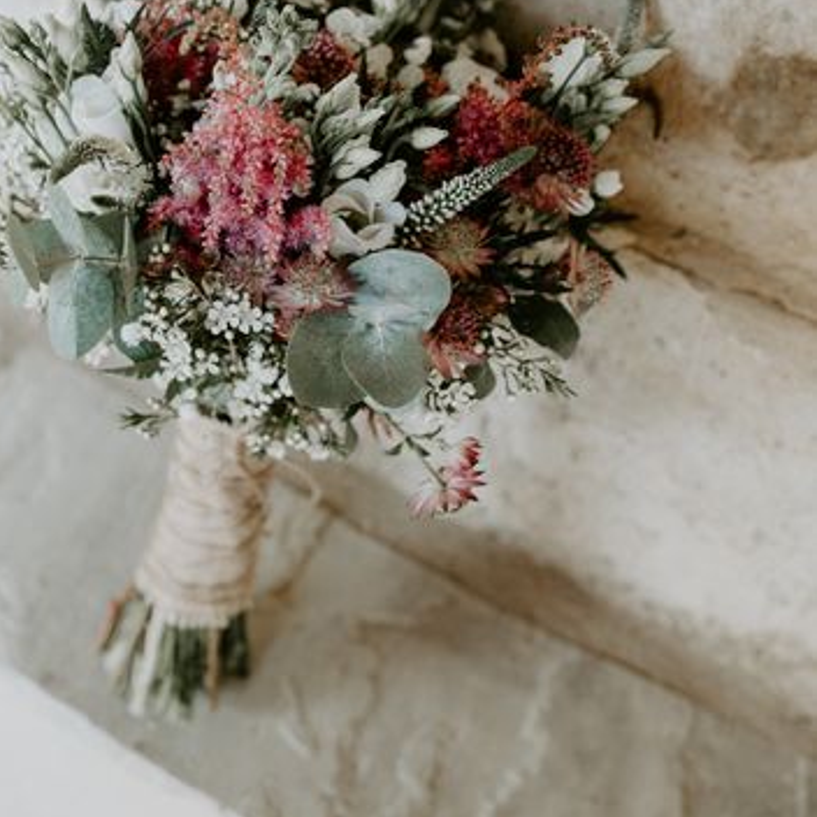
Operator: Would the twine wrapping make it through a 100 mm-wide passage?
Options: No | Yes
Robot: Yes
Operator: How wide must the gripper open to fit around the pink astilbe flower seen at <242, 182>?
Options: 63 mm | 298 mm | 646 mm | 137 mm
Robot: 63 mm
Operator: How long is the twine wrapping physically?
Options: 352 mm | 101 mm | 659 mm | 188 mm
Robot: 101 mm
Operator: What does the silver-green foliage seen at <370, 335> measure lengthwise?
Options: 73 mm | 50 mm | 157 mm | 107 mm
Robot: 73 mm
